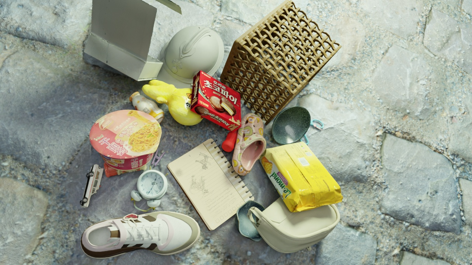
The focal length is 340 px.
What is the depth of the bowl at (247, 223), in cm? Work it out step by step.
Edges: (251, 200), (251, 239)
True size across the view ≈ 10.9 cm
Size in pixels = 239 − 200 = 39 px
Distance from the camera = focal length × true size / size in pixels = 340 × 10.9 / 39 = 95.0 cm
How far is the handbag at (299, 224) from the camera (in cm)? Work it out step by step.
Edges: (259, 234), (336, 207)
True size across the view ≈ 22.8 cm
Size in pixels = √((336 − 259)² + (234 − 207)²) = 82 px
Distance from the camera = focal length × true size / size in pixels = 340 × 22.8 / 82 = 94.5 cm
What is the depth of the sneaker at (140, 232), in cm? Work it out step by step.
Edges: (80, 238), (200, 231)
True size across the view ≈ 29.6 cm
Size in pixels = √((200 − 80)² + (238 − 231)²) = 120 px
Distance from the camera = focal length × true size / size in pixels = 340 × 29.6 / 120 = 83.9 cm
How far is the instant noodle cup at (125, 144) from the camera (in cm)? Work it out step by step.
Edges: (89, 135), (161, 135)
True size across the view ≈ 19.2 cm
Size in pixels = 161 − 89 = 72 px
Distance from the camera = focal length × true size / size in pixels = 340 × 19.2 / 72 = 90.7 cm
